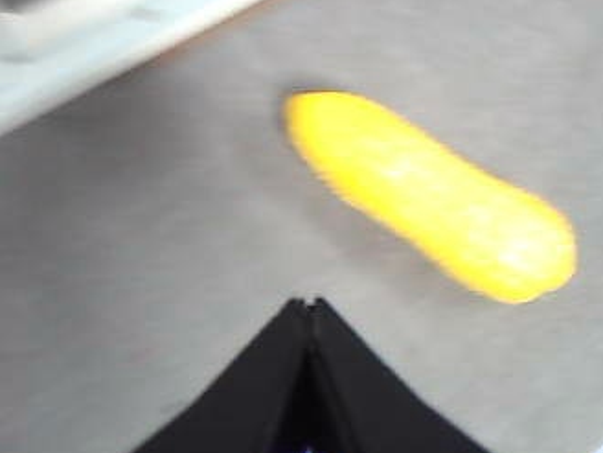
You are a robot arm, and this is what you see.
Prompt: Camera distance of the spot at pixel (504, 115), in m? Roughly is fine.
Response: 0.39 m

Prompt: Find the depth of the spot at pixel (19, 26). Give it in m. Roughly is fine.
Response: 0.32 m

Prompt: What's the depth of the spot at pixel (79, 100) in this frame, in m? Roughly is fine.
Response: 0.37 m

